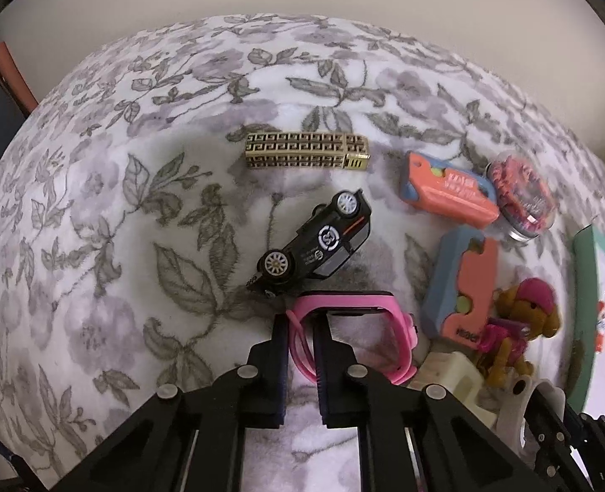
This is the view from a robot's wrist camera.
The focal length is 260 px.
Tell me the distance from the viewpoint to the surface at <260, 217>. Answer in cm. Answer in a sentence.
It's about 15.3 centimeters away.

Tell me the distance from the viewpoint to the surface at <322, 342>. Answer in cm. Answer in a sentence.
It's about 9.5 centimeters away.

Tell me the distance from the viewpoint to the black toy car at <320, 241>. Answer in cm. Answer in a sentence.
It's about 11.6 centimeters away.

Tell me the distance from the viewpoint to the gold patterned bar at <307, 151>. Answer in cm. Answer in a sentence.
It's about 15.4 centimeters away.

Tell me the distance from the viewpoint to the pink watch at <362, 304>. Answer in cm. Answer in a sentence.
It's about 11.1 centimeters away.

